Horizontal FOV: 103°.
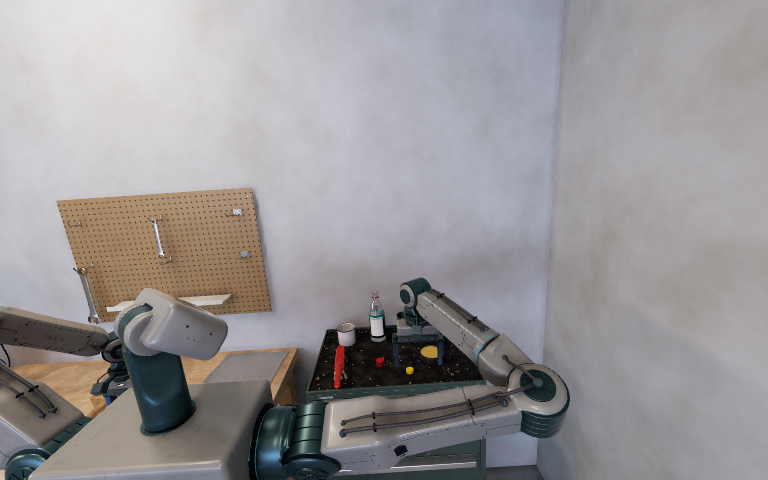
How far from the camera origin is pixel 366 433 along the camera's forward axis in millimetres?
514

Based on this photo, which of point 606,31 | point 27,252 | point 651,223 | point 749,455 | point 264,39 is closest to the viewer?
point 749,455

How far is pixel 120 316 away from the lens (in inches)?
19.16

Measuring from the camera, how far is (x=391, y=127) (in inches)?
53.97

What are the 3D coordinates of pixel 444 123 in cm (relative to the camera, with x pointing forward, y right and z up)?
(137.0, 27.1, 52.1)

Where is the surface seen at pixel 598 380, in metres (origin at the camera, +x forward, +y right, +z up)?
(1.211, 0.848, -0.556)

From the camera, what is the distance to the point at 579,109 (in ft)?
3.99

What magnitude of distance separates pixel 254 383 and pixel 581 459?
5.011ft

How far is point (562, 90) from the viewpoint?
1318mm

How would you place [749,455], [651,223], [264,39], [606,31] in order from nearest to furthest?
[749,455] < [651,223] < [606,31] < [264,39]

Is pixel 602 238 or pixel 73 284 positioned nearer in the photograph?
pixel 602 238

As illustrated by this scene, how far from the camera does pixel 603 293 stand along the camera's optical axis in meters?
1.15

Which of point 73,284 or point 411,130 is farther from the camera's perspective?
point 73,284

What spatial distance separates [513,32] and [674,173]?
862 millimetres

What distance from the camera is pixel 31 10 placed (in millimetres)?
1251

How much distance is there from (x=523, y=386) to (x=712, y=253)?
65.7cm

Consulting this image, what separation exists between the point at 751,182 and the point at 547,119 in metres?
0.82

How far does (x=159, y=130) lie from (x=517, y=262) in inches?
69.89

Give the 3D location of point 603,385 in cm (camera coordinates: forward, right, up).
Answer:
(118.4, 84.9, -56.2)

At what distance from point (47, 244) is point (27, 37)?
898 mm

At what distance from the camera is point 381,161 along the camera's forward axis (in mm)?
1404

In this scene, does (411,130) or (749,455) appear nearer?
(749,455)

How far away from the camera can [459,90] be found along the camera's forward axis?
133.9 centimetres
